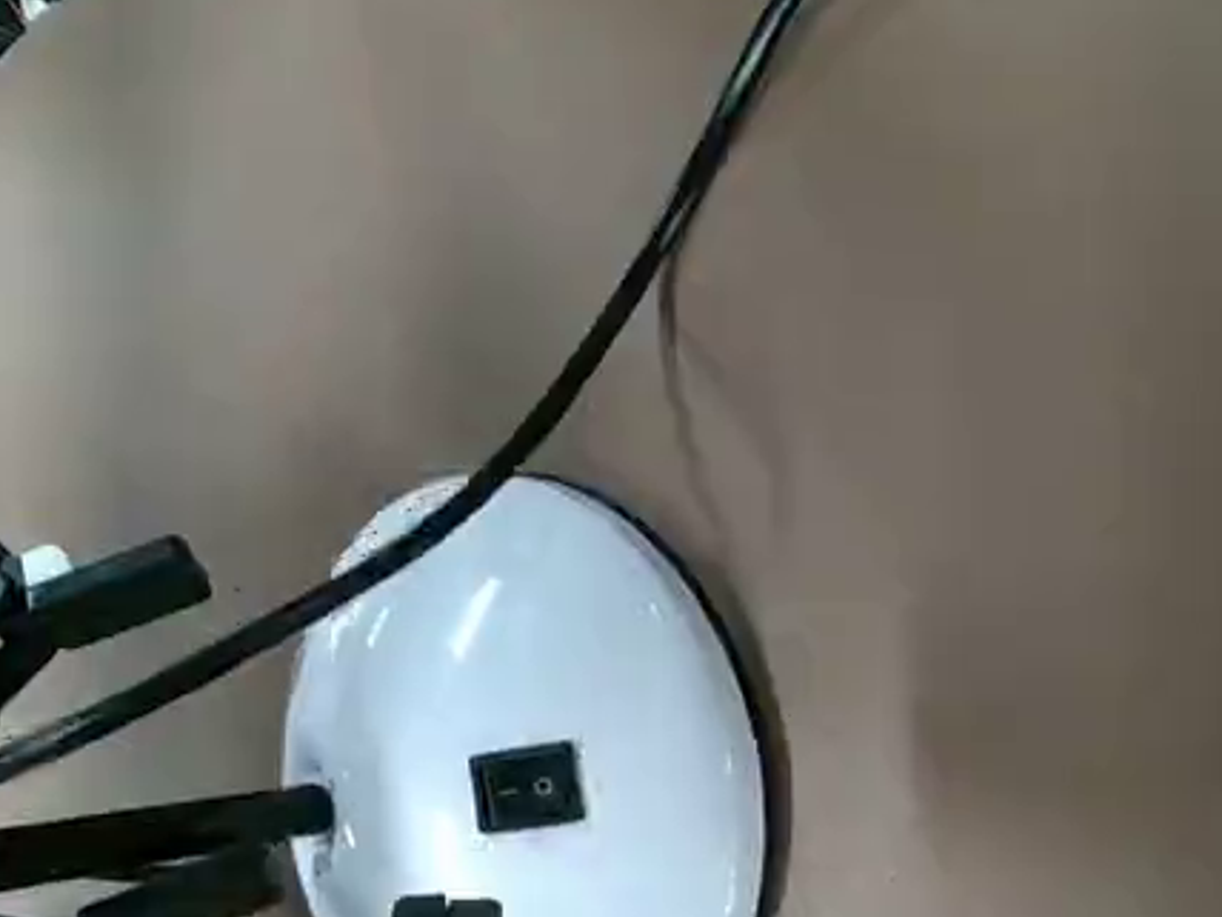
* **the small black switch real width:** 16 mm
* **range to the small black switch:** 228 mm
